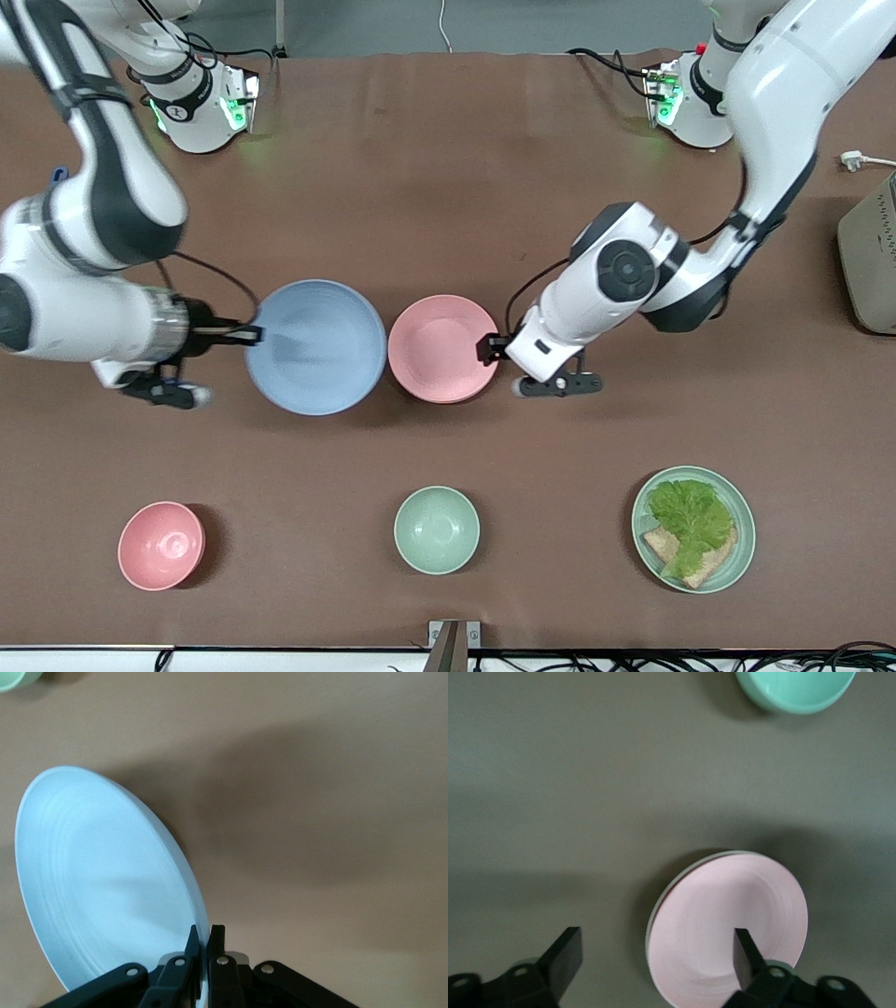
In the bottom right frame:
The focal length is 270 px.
<question>fingertips to the beige plate near x=658, y=913, forward component along the approach axis only?
A. 5.0 cm B. 22.4 cm C. 10.5 cm</question>
<answer>C. 10.5 cm</answer>
